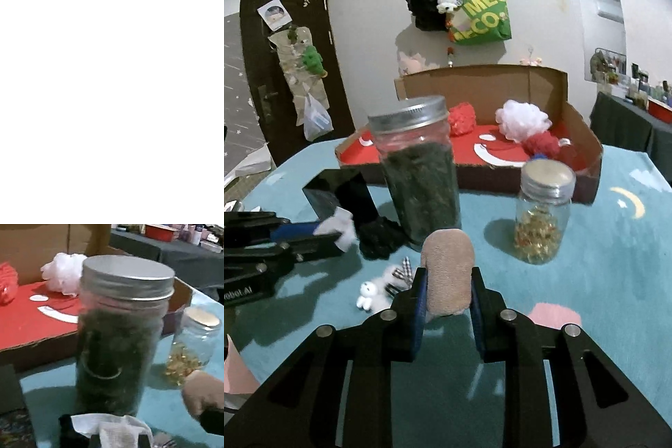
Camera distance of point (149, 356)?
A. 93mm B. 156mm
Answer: B.
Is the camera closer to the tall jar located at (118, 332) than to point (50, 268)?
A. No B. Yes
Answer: B.
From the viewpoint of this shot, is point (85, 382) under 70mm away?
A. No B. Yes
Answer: A.
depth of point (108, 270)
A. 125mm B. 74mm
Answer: A.
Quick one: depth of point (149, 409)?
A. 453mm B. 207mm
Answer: B.
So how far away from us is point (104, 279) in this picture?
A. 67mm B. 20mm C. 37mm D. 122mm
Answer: D.
